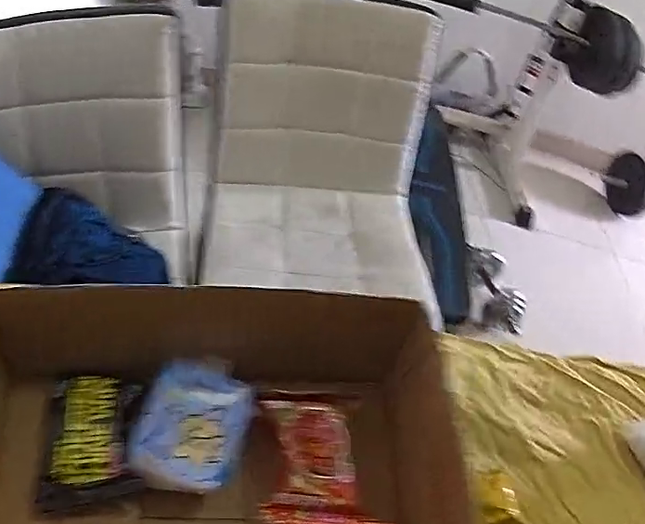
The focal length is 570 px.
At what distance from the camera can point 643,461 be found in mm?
465

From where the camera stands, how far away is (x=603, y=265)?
187.8 cm

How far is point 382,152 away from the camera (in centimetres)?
110.0

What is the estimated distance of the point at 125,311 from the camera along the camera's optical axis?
0.378 meters

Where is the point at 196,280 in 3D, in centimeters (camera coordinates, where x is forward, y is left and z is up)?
(93.9, 20.7, -2.8)

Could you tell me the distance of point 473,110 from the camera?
6.956ft

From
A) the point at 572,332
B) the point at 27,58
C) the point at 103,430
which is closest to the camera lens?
the point at 103,430

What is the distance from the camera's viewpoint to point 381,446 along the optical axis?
0.429 m

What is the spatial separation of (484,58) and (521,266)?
76.5 centimetres

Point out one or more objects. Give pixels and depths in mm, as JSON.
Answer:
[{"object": "yellow pack", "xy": [501, 505], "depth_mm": 389}, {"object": "light blue pack", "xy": [192, 425], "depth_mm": 376}, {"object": "open cardboard box", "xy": [451, 491], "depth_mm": 334}, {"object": "red pack", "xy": [313, 451], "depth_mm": 384}, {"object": "black wipes pack", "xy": [84, 440], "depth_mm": 361}]

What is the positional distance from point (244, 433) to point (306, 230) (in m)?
0.658

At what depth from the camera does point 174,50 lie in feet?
2.653

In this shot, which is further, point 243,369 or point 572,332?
point 572,332

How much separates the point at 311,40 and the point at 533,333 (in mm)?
1020

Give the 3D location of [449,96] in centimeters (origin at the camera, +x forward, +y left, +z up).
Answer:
(208.7, -48.6, 64.1)

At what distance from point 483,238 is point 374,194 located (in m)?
0.759

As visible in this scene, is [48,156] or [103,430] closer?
[103,430]

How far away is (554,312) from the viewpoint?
163.1cm
